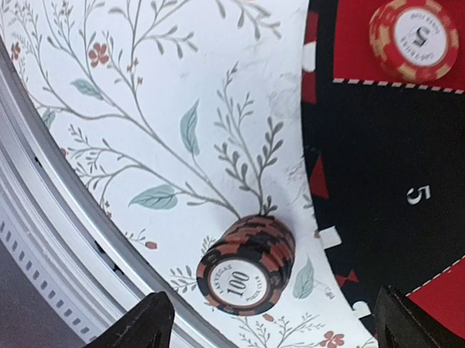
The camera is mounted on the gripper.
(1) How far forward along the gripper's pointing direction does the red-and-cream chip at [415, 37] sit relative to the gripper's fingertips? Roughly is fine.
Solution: 6 centimetres
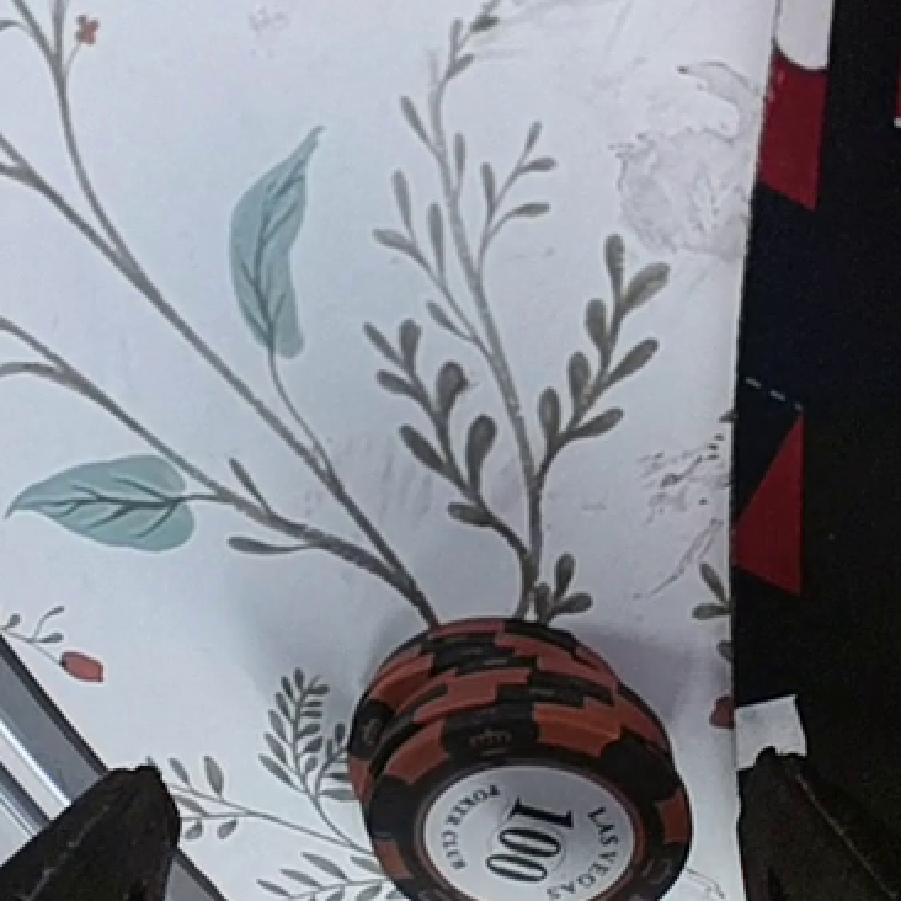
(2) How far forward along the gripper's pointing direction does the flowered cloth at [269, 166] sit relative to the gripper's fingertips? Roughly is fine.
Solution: 4 centimetres
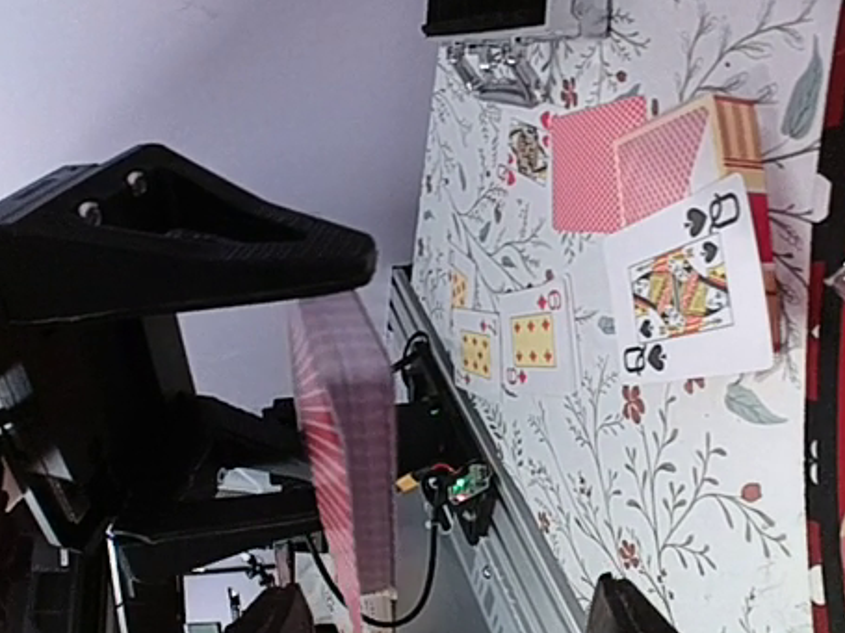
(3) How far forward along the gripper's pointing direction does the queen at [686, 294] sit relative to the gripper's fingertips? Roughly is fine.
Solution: 13 centimetres
